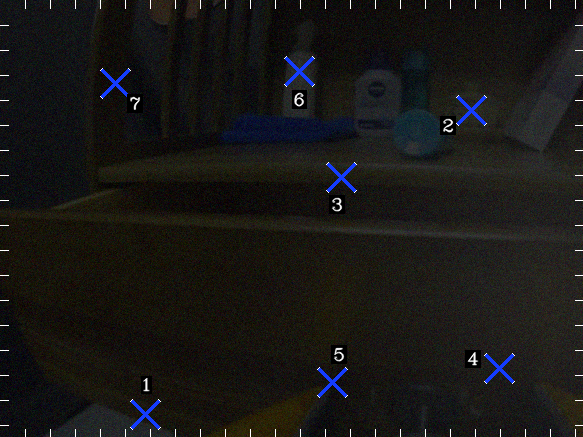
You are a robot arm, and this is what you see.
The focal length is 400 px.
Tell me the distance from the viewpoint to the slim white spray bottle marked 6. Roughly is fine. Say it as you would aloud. fifty-two centimetres
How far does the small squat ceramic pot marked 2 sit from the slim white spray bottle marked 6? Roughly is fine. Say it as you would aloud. twenty-four centimetres
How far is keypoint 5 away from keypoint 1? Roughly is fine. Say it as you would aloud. thirteen centimetres
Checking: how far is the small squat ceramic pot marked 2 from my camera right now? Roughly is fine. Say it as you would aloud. forty-two centimetres
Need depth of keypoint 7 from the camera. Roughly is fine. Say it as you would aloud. thirty centimetres
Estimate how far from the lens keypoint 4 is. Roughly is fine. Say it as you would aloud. twelve centimetres
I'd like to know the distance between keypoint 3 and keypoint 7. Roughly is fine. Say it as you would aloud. twenty-three centimetres
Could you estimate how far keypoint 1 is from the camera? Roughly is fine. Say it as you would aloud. twenty centimetres
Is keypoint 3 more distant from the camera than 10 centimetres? yep
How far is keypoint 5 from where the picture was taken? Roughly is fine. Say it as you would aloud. fourteen centimetres
